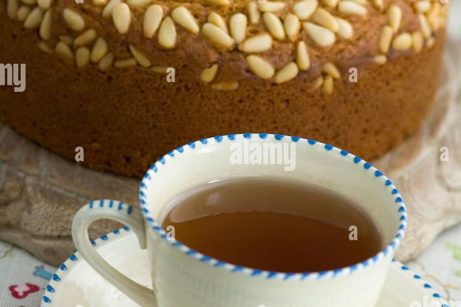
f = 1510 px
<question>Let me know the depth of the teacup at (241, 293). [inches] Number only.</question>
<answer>18.5</answer>
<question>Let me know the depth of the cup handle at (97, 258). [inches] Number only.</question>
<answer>19.9</answer>
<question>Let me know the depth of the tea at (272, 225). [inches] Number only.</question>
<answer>20.0</answer>
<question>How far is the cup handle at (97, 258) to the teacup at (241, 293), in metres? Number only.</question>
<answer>0.063</answer>
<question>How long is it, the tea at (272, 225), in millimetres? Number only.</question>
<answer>73</answer>
